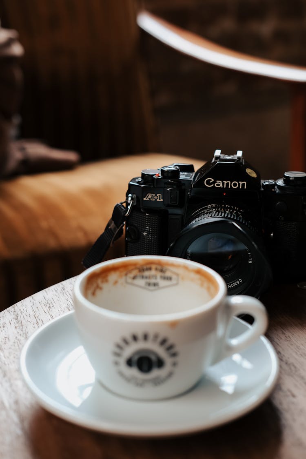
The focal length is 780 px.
Q: What's the span of the camera lens @ 226,247 along its longest direction?
A: 6.7 cm
Q: Could you work out the distance between the camera lens @ 226,247 and the white coffee cup @ 158,323?
A: 16.2 cm
Q: Which is the more distant of the white coffee cup @ 158,323 and the camera strap @ 110,232?
A: the camera strap
Q: Could you check which is nearer to the camera, the white saucer @ 142,418 or the camera lens @ 226,247?
A: the white saucer
